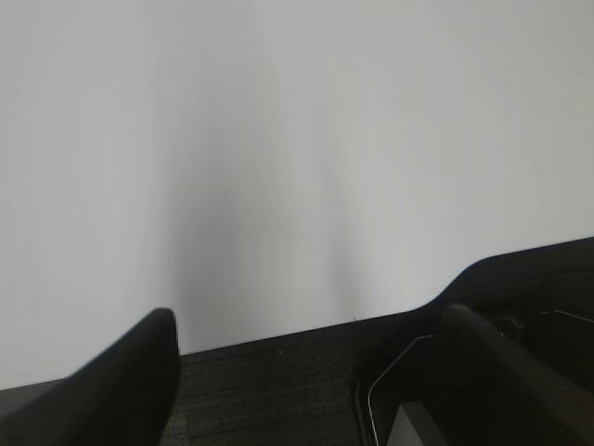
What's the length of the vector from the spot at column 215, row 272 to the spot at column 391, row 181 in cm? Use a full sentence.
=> The vector from the spot at column 215, row 272 to the spot at column 391, row 181 has a length of 13.2 centimetres.
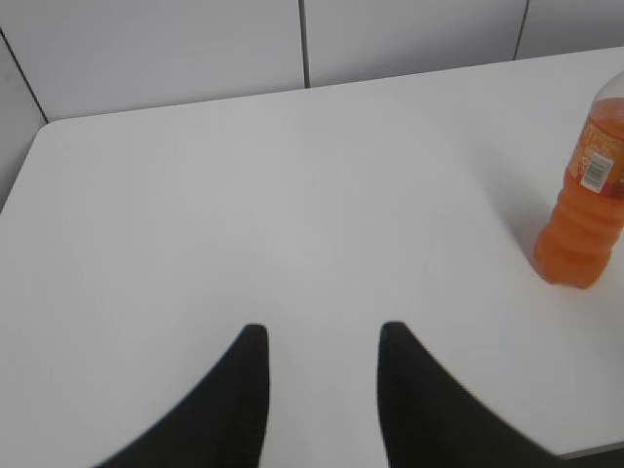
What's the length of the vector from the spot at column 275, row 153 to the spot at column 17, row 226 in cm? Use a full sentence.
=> The vector from the spot at column 275, row 153 to the spot at column 17, row 226 has a length of 30.8 centimetres.
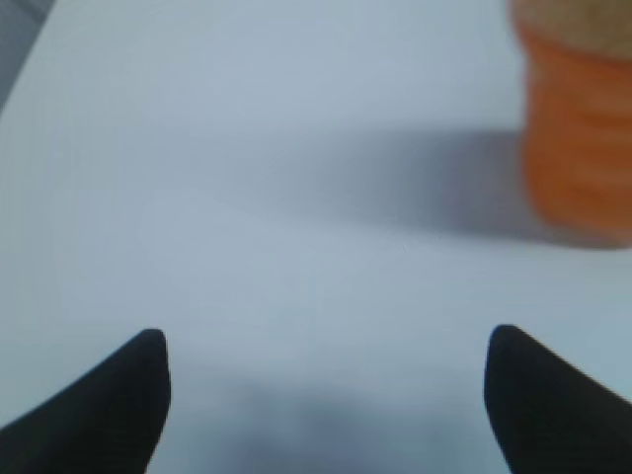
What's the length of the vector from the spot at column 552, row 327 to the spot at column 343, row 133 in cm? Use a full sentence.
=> The vector from the spot at column 552, row 327 to the spot at column 343, row 133 has a length of 13.5 centimetres.
